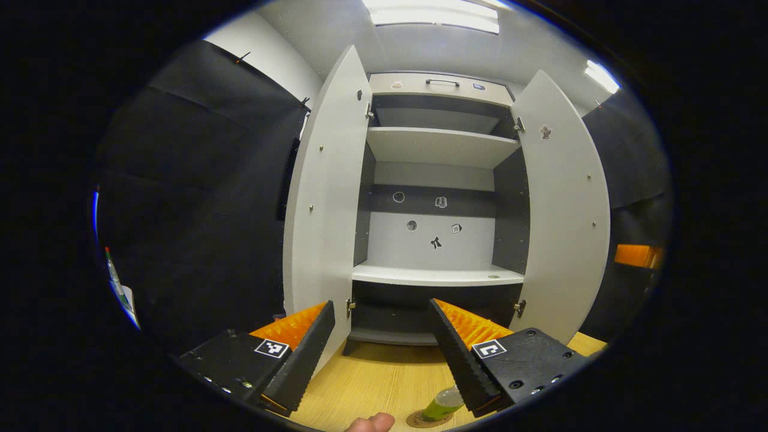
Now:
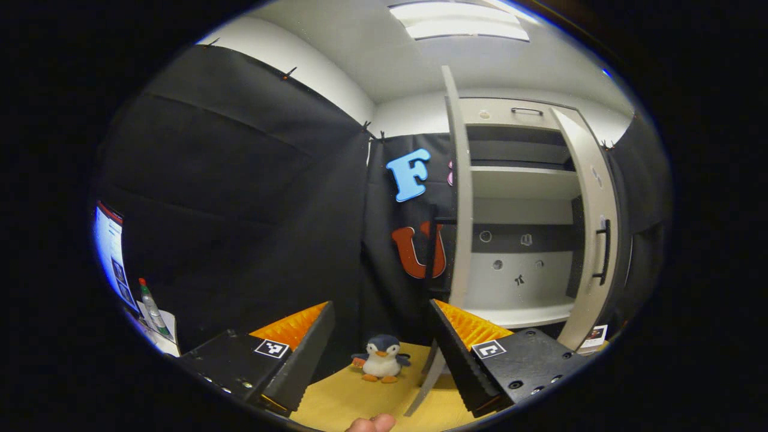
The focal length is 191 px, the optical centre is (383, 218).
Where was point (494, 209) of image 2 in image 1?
[408, 172]
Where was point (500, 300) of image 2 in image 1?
[416, 260]
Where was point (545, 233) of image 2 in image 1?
[461, 198]
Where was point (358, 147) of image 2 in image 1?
[294, 121]
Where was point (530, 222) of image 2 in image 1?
[445, 186]
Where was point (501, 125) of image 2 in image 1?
[413, 94]
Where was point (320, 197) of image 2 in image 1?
[251, 165]
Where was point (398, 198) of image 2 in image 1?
hidden
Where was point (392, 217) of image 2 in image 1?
hidden
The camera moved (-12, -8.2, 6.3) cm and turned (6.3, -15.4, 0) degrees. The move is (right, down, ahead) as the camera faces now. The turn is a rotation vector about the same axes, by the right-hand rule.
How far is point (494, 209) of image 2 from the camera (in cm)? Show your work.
Match in image 1: (408, 172)
Lens distortion: too large to triangulate
Depth by eye ≈ 58.7 cm
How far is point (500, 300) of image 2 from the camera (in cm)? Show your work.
Match in image 1: (416, 260)
Lens distortion: too large to triangulate
Depth by eye ≈ 52.3 cm
